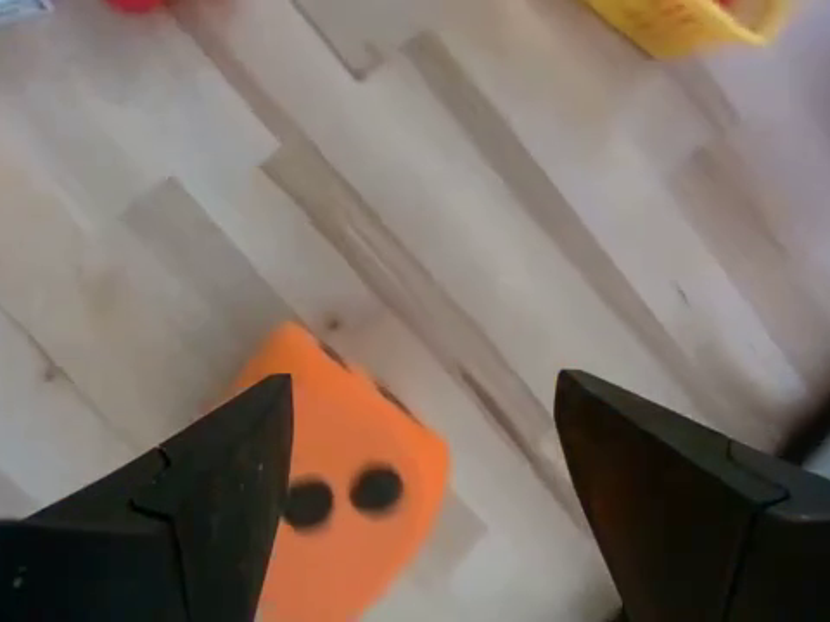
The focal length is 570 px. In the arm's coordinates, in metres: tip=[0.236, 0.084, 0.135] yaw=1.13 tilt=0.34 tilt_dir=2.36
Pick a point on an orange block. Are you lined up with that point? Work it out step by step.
Orange block: at (370, 456)
Where the gripper would land: (369, 334)
Error right in the image ≈ -0.007 m
Error up in the image ≈ -0.031 m
Image right, in the arm's axes = (cos(yaw), sin(yaw)) = (cos(1.13), sin(1.13)) = (0.427, 0.904)
Image up, in the arm's axes = (-sin(yaw), cos(yaw)) = (-0.904, 0.427)
Move = error right × image right + error up × image up = -0.007 × (0.427, 0.904) + (-0.031) × (-0.904, 0.427) = (0.025, -0.020) m
Target = tip + move = (0.236, 0.084) + (0.025, -0.020) = (0.261, 0.064) m
Distance to move = √(0.025² + (-0.020)²) = 0.032 m
Lined up (within 0.02 m)? 0.032 ≥ 0.02, so no
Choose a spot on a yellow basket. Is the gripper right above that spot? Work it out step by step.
Yellow basket: at (654, 28)
Where the gripper would land: (369, 334)
Error right in the image ≈ 0.125 m
Error up in the image ≈ 0.138 m
Image right, in the arm's axes = (cos(yaw), sin(yaw)) = (cos(1.13), sin(1.13)) = (0.427, 0.904)
Image up, in the arm's axes = (-sin(yaw), cos(yaw)) = (-0.904, 0.427)
Move = error right × image right + error up × image up = 0.125 × (0.427, 0.904) + 0.138 × (-0.904, 0.427) = (-0.071, 0.172) m
Target = tip + move = (0.236, 0.084) + (-0.071, 0.172) = (0.165, 0.256) m
Distance to move = √((-0.071)² + 0.172²) = 0.186 m
Lined up (within 0.02 m)? 0.186 ≥ 0.02, so no
